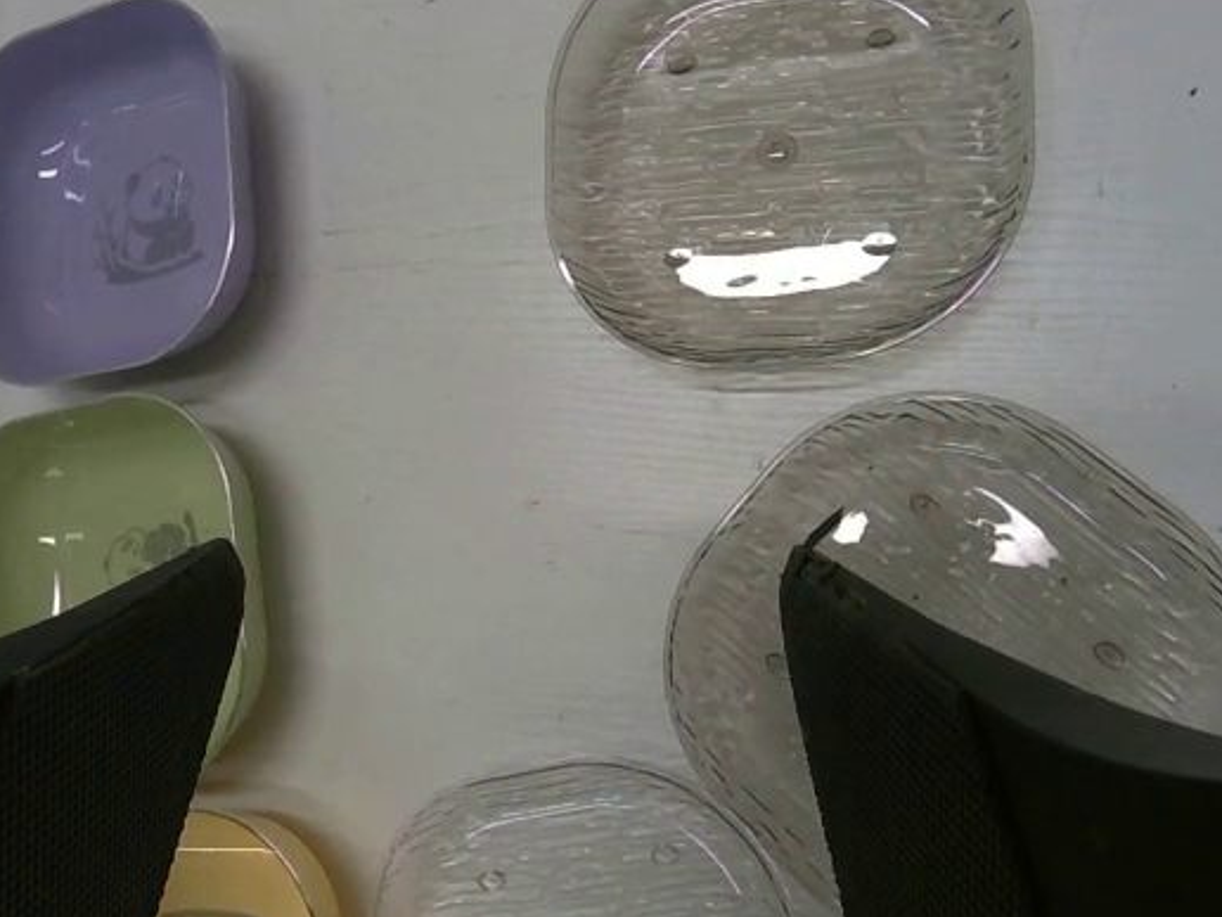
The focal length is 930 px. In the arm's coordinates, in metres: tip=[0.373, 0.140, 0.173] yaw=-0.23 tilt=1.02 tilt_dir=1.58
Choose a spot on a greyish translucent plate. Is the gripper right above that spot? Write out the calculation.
Greyish translucent plate: pixel (792, 103)
Where the gripper would land: (707, 555)
Offset right in the picture ≈ 0.030 m
Offset up in the picture ≈ 0.144 m
Picture right, in the arm's axes = (cos(yaw), sin(yaw)) = (cos(-0.23), sin(-0.23)) = (0.974, -0.228)
Picture up, in the arm's axes = (-sin(yaw), cos(yaw)) = (0.228, 0.974)
Move = offset right * picture right + offset up * picture up = 0.030 * (0.974, -0.228) + 0.144 * (0.228, 0.974) = (0.062, 0.133) m
Target = tip + move = (0.373, 0.140) + (0.062, 0.133) = (0.435, 0.273) m
Length of the move = sqrt(0.062^2 + 0.133^2) = 0.147 m
Lined up (within 0.02 m)? 0.147 >= 0.02, so no
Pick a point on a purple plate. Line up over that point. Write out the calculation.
Purple plate: pixel (103, 197)
Where the gripper would land: (707, 555)
Offset right in the picture ≈ -0.253 m
Offset up in the picture ≈ 0.148 m
Picture right, in the arm's axes = (cos(yaw), sin(yaw)) = (cos(-0.23), sin(-0.23)) = (0.974, -0.228)
Picture up, in the arm's axes = (-sin(yaw), cos(yaw)) = (0.228, 0.974)
Move = offset right * picture right + offset up * picture up = -0.253 * (0.974, -0.228) + 0.148 * (0.228, 0.974) = (-0.213, 0.202) m
Target = tip + move = (0.373, 0.140) + (-0.213, 0.202) = (0.160, 0.342) m
Length of the move = sqrt((-0.213)^2 + 0.202^2) = 0.294 m
Lined up already (within 0.02 m)? 0.294 >= 0.02, so no
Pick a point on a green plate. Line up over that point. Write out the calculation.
Green plate: pixel (81, 496)
Where the gripper would land: (707, 555)
Offset right in the picture ≈ -0.265 m
Offset up in the picture ≈ 0.022 m
Picture right, in the arm's axes = (cos(yaw), sin(yaw)) = (cos(-0.23), sin(-0.23)) = (0.974, -0.228)
Picture up, in the arm's axes = (-sin(yaw), cos(yaw)) = (0.228, 0.974)
Move = offset right * picture right + offset up * picture up = -0.265 * (0.974, -0.228) + 0.022 * (0.228, 0.974) = (-0.253, 0.082) m
Target = tip + move = (0.373, 0.140) + (-0.253, 0.082) = (0.120, 0.222) m
Length of the move = sqrt((-0.253)^2 + 0.082^2) = 0.266 m
Lined up already (within 0.02 m)? 0.266 >= 0.02, so no
